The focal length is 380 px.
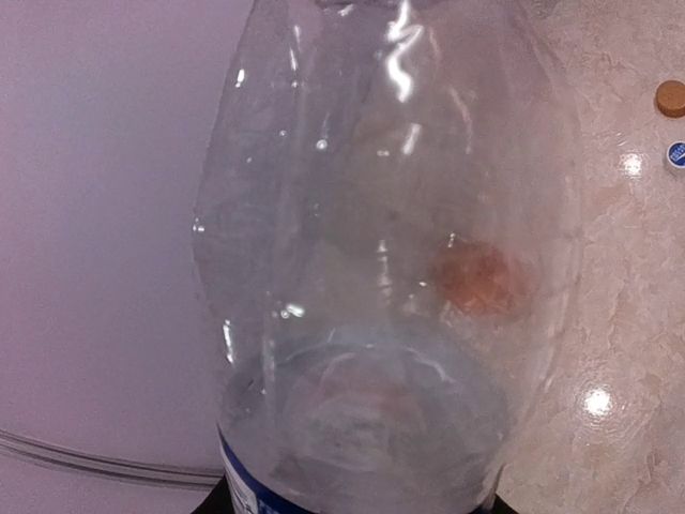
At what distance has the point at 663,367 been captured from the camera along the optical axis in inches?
8.33

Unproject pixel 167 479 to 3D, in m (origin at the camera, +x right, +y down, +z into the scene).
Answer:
(-0.320, 0.401, 0.553)

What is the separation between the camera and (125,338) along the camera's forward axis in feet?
1.757

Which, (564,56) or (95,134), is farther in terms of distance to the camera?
(95,134)

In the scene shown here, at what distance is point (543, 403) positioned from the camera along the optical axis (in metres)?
0.285

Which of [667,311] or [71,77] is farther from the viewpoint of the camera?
[71,77]

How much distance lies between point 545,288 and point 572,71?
0.908 feet

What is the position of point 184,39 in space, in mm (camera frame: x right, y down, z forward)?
(-277, -380, 543)

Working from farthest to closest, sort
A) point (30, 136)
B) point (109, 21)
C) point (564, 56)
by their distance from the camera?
point (109, 21)
point (30, 136)
point (564, 56)

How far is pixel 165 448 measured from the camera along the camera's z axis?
1.895ft

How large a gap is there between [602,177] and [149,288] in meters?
0.634

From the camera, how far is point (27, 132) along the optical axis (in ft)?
1.357

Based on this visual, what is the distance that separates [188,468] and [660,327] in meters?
0.750

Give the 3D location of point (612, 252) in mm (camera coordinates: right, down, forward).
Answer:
(239, -5, 278)

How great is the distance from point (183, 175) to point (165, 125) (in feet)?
0.293

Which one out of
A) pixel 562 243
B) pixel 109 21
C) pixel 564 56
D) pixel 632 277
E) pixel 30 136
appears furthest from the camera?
pixel 109 21

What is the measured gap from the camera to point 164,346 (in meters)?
0.575

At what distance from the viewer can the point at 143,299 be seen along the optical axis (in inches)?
21.72

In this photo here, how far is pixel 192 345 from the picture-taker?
23.79 inches

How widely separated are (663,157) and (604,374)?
0.673 feet

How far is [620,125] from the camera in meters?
0.297

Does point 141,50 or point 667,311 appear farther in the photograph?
point 141,50

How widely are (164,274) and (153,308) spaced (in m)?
0.060
